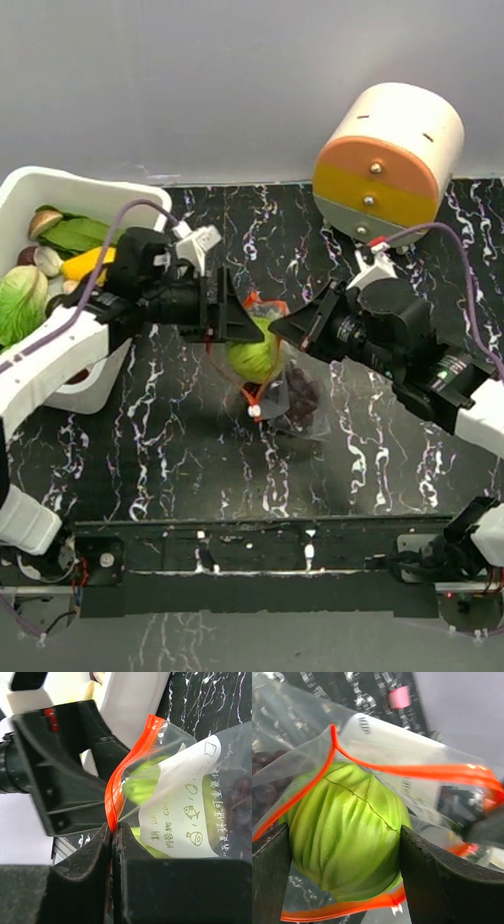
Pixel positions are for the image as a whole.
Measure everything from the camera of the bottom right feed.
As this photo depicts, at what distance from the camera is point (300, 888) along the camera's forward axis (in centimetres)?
32.3

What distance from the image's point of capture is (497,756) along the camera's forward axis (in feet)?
2.30

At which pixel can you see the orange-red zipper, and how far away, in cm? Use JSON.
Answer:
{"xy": [413, 770], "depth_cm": 13.0}

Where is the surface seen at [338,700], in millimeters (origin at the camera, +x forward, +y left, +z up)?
(374, 67, 164)

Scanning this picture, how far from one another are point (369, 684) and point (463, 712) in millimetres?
325

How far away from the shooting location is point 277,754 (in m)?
0.28

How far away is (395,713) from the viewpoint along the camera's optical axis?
528mm

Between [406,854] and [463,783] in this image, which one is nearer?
[406,854]

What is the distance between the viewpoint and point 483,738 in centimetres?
68.1

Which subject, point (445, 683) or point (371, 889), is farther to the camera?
point (445, 683)

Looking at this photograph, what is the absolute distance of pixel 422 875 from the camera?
7.3 cm

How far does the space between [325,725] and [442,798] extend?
27.3 cm

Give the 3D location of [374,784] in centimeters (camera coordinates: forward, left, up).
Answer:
(13.7, 0.3, 0.8)

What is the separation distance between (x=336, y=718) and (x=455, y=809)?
11.64 inches

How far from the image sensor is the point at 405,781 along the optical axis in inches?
5.65

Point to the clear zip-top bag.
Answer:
(261,740)

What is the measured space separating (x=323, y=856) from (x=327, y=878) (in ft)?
0.04

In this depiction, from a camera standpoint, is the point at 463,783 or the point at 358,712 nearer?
the point at 463,783

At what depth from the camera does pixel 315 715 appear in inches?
13.22

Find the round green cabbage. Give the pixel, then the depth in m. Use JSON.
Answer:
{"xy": [345, 824], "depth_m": 0.115}
